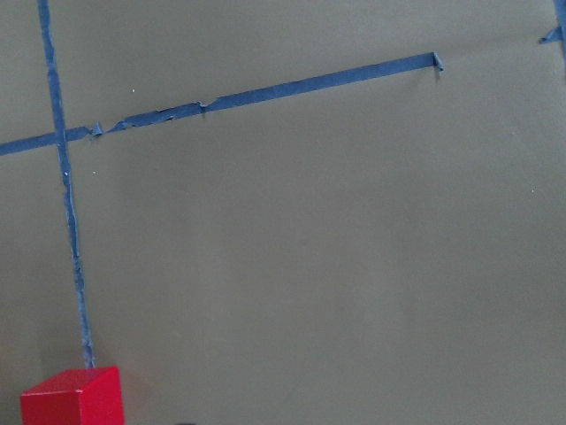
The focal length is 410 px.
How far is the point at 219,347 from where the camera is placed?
321 millimetres

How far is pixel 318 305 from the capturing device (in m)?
0.310

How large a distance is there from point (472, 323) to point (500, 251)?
0.180ft

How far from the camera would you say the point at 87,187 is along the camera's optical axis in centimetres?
34.1

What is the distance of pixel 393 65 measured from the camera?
0.304m

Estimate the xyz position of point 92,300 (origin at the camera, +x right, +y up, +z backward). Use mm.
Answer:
(-159, -74, -338)

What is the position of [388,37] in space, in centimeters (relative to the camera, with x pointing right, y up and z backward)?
(7.8, 13.0, -30.5)

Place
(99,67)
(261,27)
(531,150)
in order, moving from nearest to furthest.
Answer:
(531,150), (261,27), (99,67)

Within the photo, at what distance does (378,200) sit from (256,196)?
0.094 metres

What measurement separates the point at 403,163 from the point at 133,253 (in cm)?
22.4

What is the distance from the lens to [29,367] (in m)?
0.346

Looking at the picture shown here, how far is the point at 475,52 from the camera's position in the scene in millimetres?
295

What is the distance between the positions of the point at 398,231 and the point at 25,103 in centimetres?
33.0

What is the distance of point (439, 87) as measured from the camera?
29.9cm

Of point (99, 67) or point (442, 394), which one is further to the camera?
point (99, 67)

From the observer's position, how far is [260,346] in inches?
12.44

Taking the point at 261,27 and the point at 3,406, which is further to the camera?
the point at 3,406

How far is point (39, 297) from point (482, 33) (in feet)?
1.338

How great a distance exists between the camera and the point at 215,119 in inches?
12.80

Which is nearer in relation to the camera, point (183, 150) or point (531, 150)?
point (531, 150)

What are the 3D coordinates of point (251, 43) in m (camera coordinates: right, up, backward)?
(-0.026, 0.132, -0.322)

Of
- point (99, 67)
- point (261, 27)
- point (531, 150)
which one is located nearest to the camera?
point (531, 150)

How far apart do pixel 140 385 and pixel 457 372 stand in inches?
9.64
